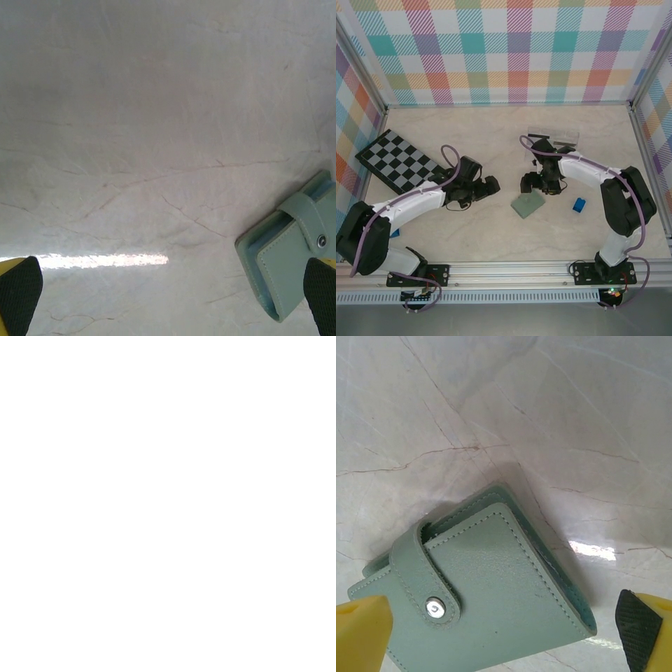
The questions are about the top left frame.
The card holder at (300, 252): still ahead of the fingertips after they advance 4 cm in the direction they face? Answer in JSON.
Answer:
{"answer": true}
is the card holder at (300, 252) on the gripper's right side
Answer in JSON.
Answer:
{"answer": true}
